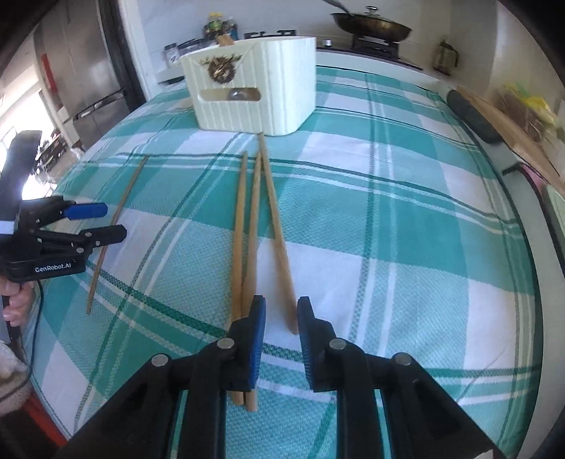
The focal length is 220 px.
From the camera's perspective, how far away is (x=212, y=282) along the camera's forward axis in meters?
0.150

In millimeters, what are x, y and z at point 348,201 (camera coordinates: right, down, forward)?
(62, -38, 183)

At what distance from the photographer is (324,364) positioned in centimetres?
7.0

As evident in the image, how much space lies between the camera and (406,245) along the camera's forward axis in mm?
154

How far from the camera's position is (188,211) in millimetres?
189

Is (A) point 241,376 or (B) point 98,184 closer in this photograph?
(A) point 241,376

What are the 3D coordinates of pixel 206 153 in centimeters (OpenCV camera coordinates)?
(-9.0, -11.2, 24.1)

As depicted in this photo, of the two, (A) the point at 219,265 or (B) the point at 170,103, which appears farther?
(B) the point at 170,103

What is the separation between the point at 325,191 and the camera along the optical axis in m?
0.191

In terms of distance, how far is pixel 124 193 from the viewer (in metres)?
0.220

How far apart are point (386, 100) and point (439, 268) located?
0.378m

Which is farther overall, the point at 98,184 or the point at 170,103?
the point at 170,103

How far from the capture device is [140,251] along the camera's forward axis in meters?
0.168

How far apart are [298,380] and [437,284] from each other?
12.4cm

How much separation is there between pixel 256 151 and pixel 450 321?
0.252 meters

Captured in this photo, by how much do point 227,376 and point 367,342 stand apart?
93 mm

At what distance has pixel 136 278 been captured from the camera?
0.504ft
